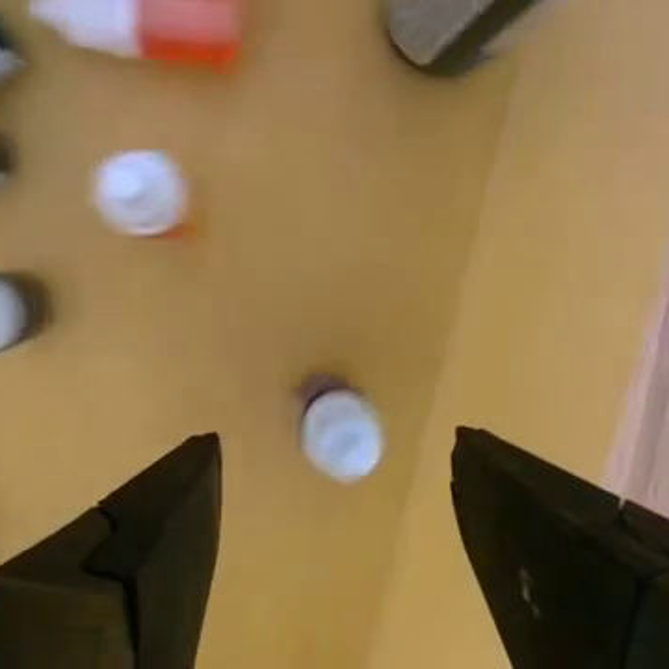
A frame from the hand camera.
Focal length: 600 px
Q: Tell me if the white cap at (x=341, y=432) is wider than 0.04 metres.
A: no
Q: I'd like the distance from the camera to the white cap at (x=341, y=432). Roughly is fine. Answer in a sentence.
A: The distance between the camera and the white cap at (x=341, y=432) comes out to 0.14 metres.
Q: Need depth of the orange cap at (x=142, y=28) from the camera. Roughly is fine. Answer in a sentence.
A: By my estimate, the orange cap at (x=142, y=28) is 0.14 metres from the camera.
